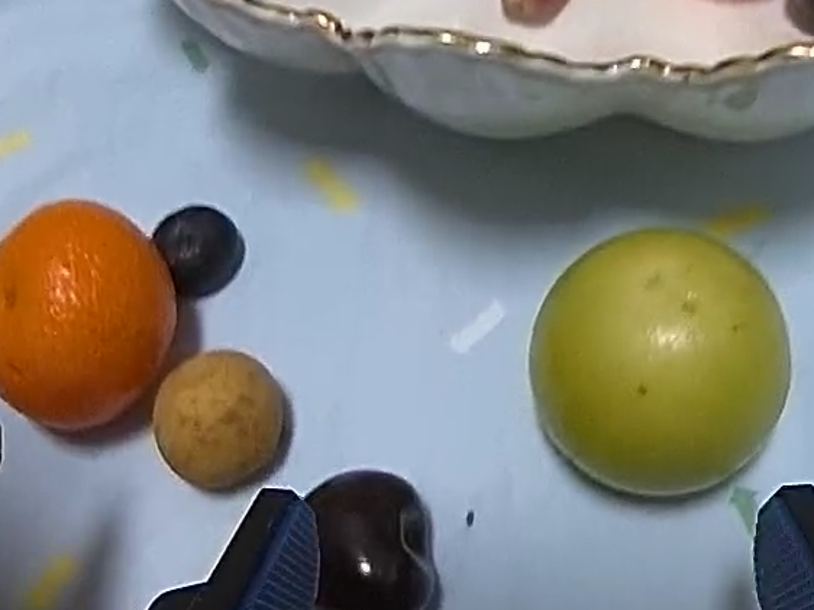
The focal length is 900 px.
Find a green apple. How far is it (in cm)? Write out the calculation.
Pixel: (661, 360)
Endpoints: (660, 228), (660, 499)
Apparent size = 499 - 228 = 271 px
Real size ≈ 4.7 cm
Distance from the camera = focal length · real size / apparent size = 900 · 4.7 / 271 = 15.6 cm
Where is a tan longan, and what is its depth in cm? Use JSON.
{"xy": [217, 415], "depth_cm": 16.0}
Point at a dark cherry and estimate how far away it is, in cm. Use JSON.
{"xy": [371, 548], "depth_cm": 14.6}
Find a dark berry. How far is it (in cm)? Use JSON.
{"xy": [199, 249], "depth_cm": 19.1}
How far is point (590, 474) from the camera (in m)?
0.160
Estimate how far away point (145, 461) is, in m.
0.174
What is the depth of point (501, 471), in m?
0.173
